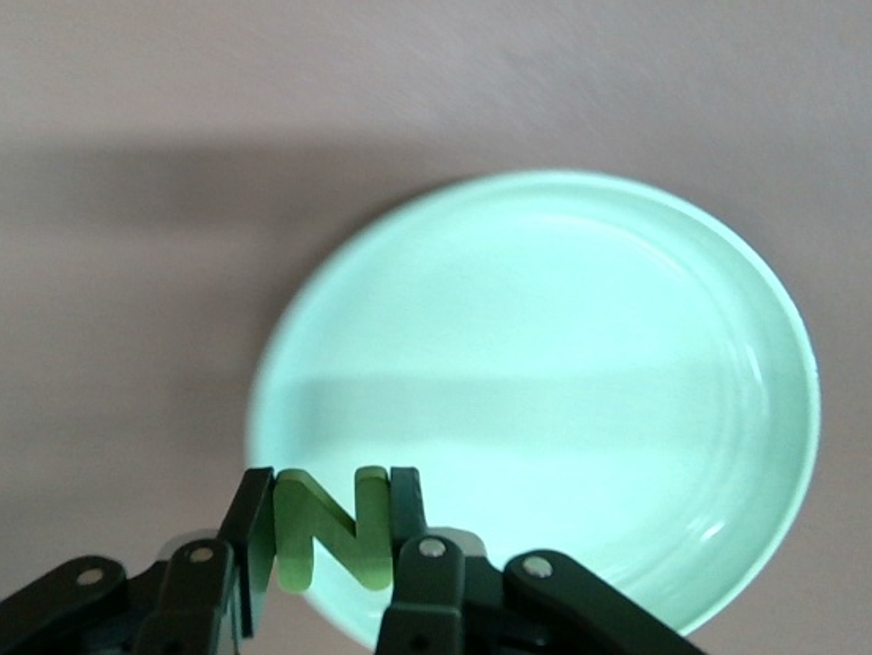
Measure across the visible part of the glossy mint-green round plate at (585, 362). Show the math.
Actual size ≈ 18.1 cm
Opposite edges: (309, 280), (812, 462)
Apparent size = √((812 − 309)² + (462 − 280)²) = 535 px
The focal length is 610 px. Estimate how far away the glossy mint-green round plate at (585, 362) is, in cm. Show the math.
Distance = focal length × actual size / apparent size = 610 × 18.1 / 535 = 20.6 cm
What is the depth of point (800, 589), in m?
0.251
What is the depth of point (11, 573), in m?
0.249
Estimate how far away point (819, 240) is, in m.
0.216
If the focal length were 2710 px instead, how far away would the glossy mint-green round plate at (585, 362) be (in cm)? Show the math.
Distance = focal length × actual size / apparent size = 2710 × 18.1 / 535 = 91.7 cm
